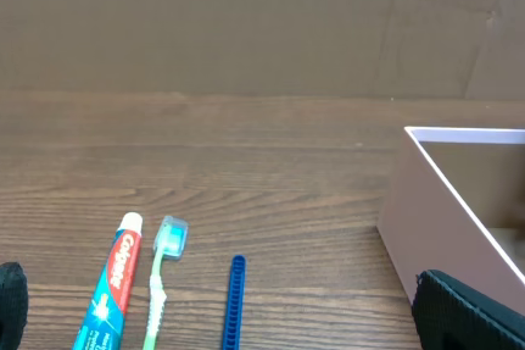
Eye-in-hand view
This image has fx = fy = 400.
Query: Is more or less of the toothpaste tube located at [96, 344] found on the photo's left half than on its right half?
Result: More
Query: Gripper's trailing side when heading for the toothpaste tube located at [96, 344], camera view: right or left?
Result: Right
Query: Placing a thin print of this photo face up on a lightbox and looking down, which side would the toothbrush located at [172, 232] appear on: left or right?
Result: Left
